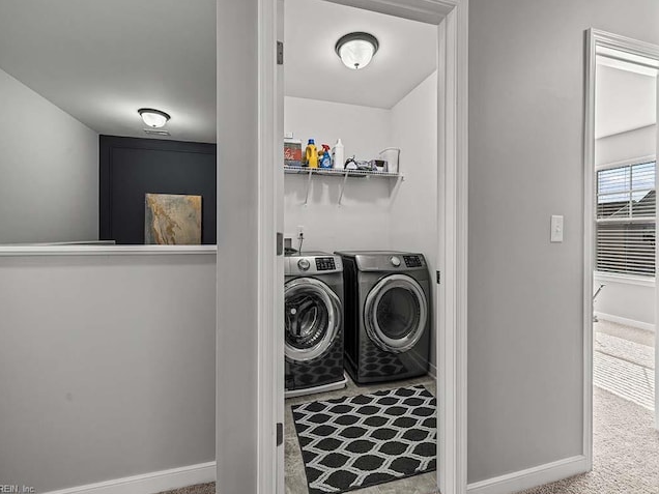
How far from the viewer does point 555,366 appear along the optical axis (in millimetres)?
1603

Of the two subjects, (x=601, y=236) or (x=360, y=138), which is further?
(x=601, y=236)

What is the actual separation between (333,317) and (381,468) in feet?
3.24

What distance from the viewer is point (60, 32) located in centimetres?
171

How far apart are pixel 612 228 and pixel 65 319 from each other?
6130 mm

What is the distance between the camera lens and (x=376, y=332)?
2.54 metres

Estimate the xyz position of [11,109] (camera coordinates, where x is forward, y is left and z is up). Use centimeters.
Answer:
(188, 180, 78)

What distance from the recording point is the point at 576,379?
1.63 metres

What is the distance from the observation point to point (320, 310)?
246 centimetres

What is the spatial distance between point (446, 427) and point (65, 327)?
1.69m

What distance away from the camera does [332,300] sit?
7.93 ft

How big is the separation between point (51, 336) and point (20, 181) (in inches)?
40.3

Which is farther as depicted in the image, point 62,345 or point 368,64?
point 368,64

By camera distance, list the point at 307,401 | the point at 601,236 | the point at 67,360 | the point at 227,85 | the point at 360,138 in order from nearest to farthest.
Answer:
1. the point at 227,85
2. the point at 67,360
3. the point at 307,401
4. the point at 360,138
5. the point at 601,236

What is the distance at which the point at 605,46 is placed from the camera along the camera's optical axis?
165 centimetres

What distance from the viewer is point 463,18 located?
1.39 metres

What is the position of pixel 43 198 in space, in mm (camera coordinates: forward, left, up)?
(1964, 1697, 288)

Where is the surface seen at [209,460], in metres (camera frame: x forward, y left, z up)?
(1.57, 0.57, -1.01)

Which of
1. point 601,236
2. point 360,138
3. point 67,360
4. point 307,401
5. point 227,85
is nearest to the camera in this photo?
point 227,85

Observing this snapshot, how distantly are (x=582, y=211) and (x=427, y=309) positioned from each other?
133cm

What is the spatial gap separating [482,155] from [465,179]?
0.52 feet

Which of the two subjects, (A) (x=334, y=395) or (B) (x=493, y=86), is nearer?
(B) (x=493, y=86)

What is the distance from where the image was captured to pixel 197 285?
1.56 meters
